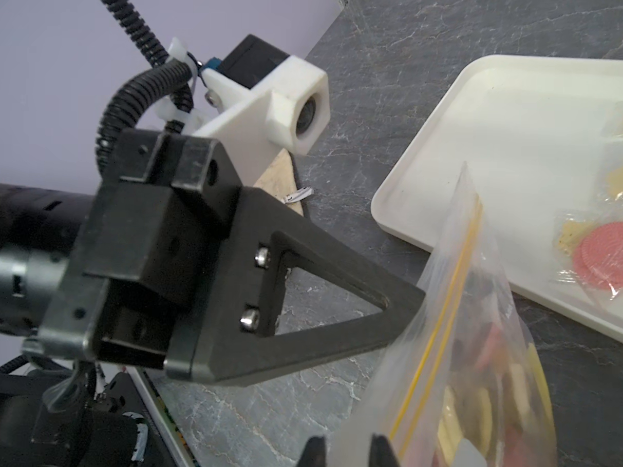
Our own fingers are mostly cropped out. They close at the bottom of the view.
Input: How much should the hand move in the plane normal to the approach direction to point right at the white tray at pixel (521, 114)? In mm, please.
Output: 181 mm to the right and 57 mm up
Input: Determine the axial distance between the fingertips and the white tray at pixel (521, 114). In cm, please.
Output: 32.3 cm
